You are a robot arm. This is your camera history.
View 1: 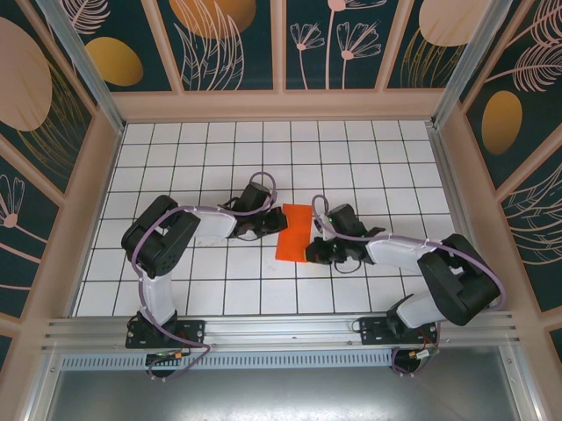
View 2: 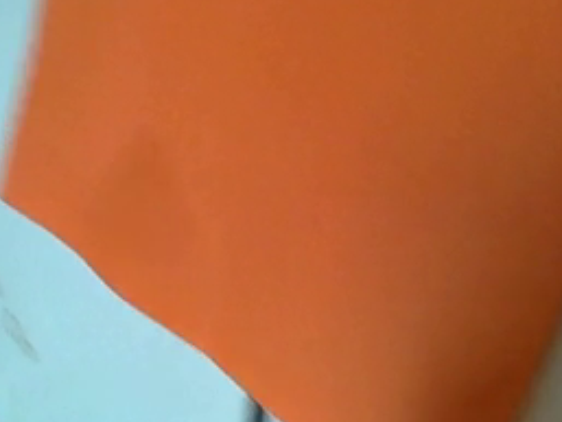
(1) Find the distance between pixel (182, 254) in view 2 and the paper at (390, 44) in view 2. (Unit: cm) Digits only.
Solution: 4.9
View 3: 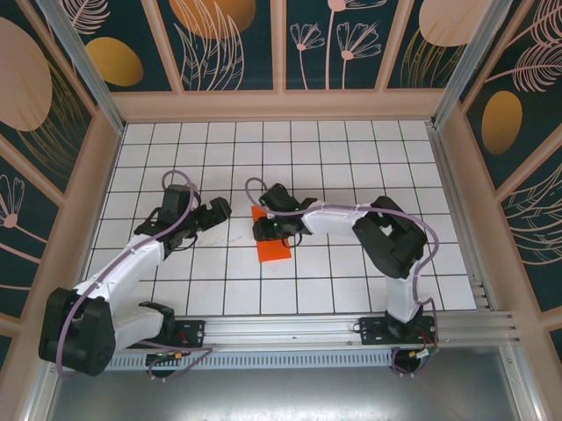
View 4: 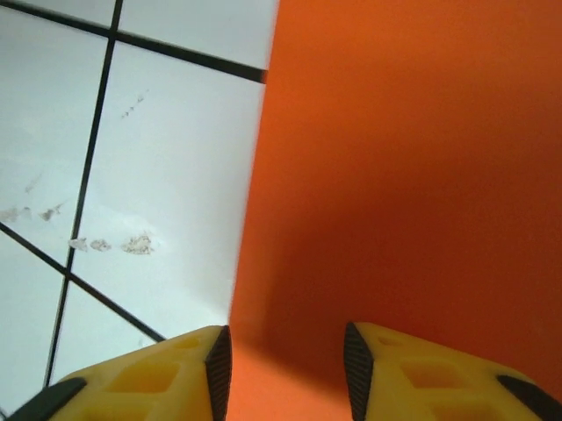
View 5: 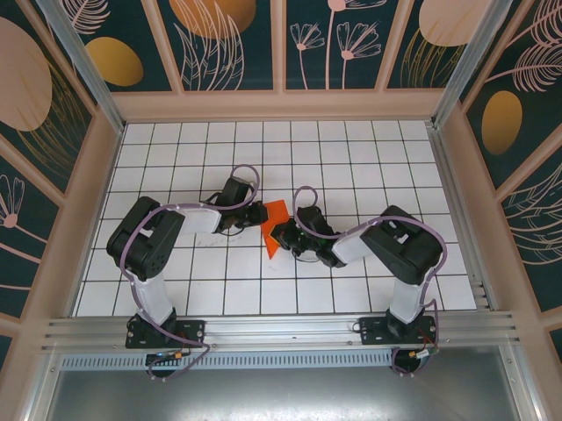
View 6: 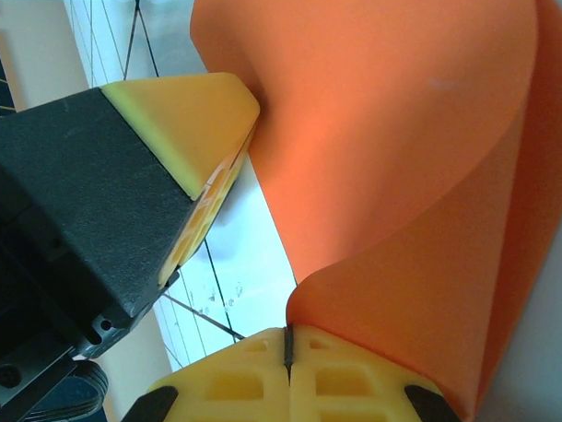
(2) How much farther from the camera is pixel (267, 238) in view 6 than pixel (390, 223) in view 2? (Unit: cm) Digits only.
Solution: 3.7
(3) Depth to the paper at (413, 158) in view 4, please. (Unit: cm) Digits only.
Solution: 8.7
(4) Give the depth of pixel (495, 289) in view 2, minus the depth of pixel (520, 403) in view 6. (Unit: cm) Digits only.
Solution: 2.9
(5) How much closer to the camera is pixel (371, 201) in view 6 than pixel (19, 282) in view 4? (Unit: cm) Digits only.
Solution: 8.4
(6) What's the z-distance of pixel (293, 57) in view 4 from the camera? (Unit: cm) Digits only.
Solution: 9.8
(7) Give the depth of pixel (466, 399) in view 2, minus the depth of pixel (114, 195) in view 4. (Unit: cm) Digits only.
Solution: -3.5
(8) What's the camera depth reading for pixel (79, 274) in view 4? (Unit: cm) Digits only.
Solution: 14.7
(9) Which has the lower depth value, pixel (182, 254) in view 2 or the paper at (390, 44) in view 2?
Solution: paper at (390, 44) in view 2
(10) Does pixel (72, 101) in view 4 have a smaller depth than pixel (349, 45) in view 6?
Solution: no
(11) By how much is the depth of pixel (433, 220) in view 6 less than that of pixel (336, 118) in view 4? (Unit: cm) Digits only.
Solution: 2.6
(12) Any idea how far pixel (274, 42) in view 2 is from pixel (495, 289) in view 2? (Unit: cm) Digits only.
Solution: 4.1
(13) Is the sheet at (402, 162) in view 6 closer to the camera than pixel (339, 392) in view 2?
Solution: yes
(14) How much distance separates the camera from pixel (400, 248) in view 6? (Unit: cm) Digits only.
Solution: 7.5
